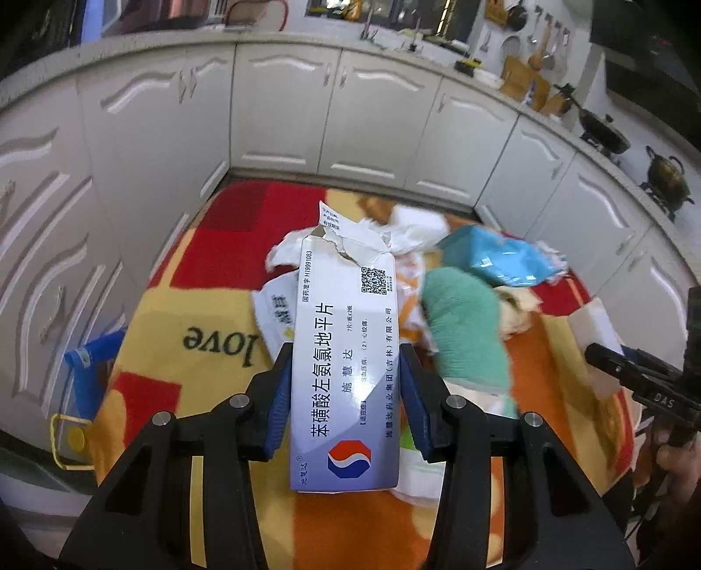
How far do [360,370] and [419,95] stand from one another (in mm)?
1267

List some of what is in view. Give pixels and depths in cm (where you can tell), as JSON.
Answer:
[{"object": "torn white medicine box", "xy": [346, 354], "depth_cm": 10.6}, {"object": "snack wrapper", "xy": [274, 315], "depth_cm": 17.7}, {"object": "blue bag", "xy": [90, 372]}]

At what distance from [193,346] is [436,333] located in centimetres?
17.4

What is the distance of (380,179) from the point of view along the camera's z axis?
1.31 metres

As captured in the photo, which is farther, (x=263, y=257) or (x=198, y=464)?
(x=263, y=257)

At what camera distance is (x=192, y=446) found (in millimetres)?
61

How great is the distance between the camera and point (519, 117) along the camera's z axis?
0.96 metres

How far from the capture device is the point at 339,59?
32.49 inches

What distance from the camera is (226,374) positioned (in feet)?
0.52

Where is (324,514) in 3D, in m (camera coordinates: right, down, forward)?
(-0.012, 0.130, 0.114)

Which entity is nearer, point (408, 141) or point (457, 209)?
point (408, 141)

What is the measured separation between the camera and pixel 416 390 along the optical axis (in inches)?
3.36

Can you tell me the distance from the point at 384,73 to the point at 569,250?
1.04 meters

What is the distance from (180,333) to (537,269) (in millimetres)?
308

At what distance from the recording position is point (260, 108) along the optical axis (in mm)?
977

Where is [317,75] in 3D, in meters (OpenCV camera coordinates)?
(-0.122, -0.893, 0.880)

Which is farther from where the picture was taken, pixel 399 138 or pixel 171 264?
pixel 399 138

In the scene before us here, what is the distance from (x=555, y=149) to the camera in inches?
30.38
